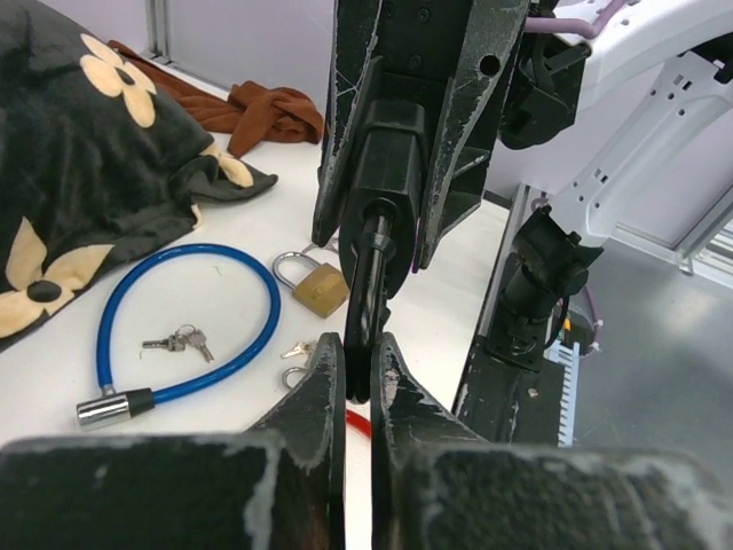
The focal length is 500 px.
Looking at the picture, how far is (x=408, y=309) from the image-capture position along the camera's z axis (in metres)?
0.606

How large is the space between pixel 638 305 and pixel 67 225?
2.423 ft

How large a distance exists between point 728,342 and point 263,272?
2.167 feet

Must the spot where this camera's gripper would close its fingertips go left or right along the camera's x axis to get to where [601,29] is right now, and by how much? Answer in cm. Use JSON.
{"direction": "right", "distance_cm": 15.8}

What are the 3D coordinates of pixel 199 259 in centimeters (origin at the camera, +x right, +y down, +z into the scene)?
(-19.7, -1.8, 58.5)

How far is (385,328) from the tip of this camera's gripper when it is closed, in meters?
0.432

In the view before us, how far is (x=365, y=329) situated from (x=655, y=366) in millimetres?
636

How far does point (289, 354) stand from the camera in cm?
52.2

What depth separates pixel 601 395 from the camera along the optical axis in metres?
0.579

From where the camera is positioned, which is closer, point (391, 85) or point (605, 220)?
point (391, 85)

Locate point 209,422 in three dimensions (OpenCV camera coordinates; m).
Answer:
(-0.145, 0.136, 0.454)

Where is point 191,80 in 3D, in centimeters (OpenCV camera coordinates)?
(-30.2, -33.6, 85.4)

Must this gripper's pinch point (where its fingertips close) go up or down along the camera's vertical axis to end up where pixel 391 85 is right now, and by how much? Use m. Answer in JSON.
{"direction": "up", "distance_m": 0.102}

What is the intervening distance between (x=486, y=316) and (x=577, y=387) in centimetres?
13.5

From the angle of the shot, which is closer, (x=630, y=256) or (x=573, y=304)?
(x=573, y=304)

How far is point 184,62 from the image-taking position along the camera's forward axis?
953 millimetres

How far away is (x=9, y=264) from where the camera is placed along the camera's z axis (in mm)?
462

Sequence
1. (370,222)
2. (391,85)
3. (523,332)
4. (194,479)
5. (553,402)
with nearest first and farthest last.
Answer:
(194,479) → (370,222) → (391,85) → (553,402) → (523,332)

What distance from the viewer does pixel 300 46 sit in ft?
2.795

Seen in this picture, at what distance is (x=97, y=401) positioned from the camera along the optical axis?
0.422 meters

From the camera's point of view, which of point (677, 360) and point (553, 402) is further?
point (677, 360)

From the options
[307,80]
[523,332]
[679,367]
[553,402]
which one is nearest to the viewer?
[553,402]

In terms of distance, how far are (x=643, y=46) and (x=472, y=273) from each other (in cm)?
37.6

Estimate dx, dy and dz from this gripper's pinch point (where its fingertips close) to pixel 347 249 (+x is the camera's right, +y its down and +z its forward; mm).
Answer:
(-5, -28, 14)

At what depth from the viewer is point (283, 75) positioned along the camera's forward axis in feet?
2.941

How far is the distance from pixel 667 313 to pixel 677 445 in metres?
0.228

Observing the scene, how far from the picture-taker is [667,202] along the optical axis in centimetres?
80.2
